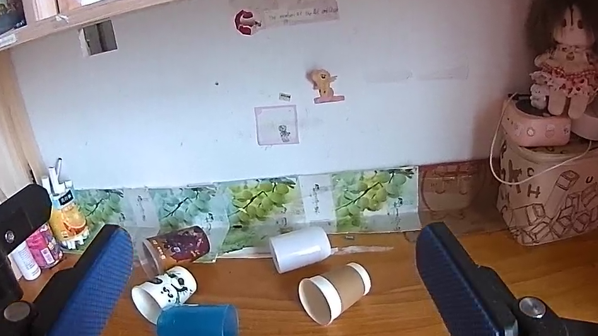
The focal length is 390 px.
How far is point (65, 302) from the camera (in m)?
0.075
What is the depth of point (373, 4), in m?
0.573
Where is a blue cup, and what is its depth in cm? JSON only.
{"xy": [198, 328], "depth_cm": 44.5}
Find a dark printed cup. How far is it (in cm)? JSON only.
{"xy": [176, 246], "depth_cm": 61.2}
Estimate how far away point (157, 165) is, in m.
0.730
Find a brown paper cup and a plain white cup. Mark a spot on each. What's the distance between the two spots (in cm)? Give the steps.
Brown paper cup: pixel (334, 293), depth ≈ 46.3 cm
Plain white cup: pixel (300, 249), depth ≈ 58.7 cm
Gap in the image plane ≈ 4.2 cm
Depth gap = 58.7 - 46.3 = 12.4 cm
Total distance = √(gap in the image plane² + depth gap²) = √(4.2² + 12.4²) = 13.1 cm
